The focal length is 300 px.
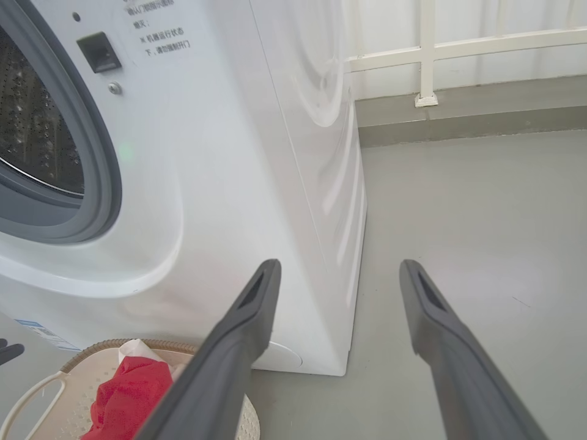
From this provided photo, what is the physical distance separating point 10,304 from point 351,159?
650 millimetres

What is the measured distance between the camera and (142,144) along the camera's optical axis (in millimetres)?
268

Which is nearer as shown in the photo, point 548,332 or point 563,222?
point 548,332

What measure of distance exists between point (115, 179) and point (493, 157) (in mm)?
954

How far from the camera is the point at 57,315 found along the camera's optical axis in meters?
0.517

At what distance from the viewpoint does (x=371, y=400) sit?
43.1 cm

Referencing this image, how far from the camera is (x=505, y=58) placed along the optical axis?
3.400 ft

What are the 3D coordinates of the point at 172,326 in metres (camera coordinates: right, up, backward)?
(-0.172, -0.152, -0.437)

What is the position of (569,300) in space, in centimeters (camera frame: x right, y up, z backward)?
(49.1, -14.2, -45.6)

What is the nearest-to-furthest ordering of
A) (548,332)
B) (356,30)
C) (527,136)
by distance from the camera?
(548,332), (527,136), (356,30)

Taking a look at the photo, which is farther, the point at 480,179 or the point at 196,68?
the point at 480,179

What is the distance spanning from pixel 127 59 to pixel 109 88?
0.030m

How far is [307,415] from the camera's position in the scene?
0.442 m

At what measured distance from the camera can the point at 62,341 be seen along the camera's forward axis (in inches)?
24.29

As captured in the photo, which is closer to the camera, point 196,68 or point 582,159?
point 196,68

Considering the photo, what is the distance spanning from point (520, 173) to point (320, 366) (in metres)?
0.759

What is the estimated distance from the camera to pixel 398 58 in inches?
40.02

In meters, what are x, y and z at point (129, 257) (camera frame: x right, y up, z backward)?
(-0.200, -0.047, -0.385)

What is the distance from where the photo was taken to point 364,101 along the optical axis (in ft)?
4.039

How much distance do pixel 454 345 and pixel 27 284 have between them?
0.581m

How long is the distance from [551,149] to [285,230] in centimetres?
97.2

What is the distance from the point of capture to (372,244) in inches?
27.61

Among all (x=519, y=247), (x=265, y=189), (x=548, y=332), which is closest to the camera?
(x=265, y=189)
